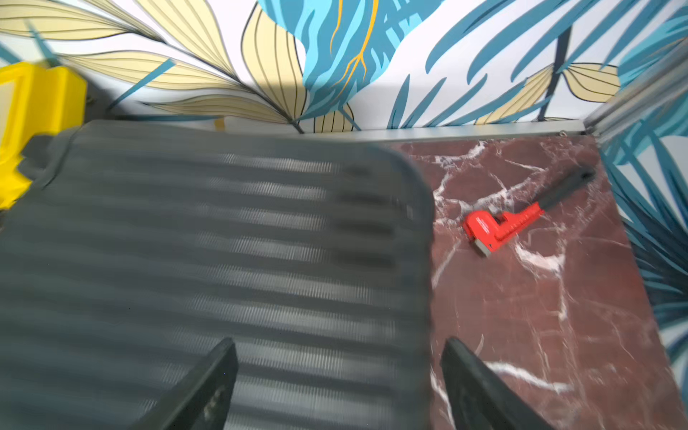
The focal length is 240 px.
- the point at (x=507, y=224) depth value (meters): 0.355
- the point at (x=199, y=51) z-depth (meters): 0.330
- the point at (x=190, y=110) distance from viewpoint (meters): 0.428
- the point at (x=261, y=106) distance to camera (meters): 0.417
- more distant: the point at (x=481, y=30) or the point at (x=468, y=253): point at (x=468, y=253)
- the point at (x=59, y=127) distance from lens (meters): 0.310
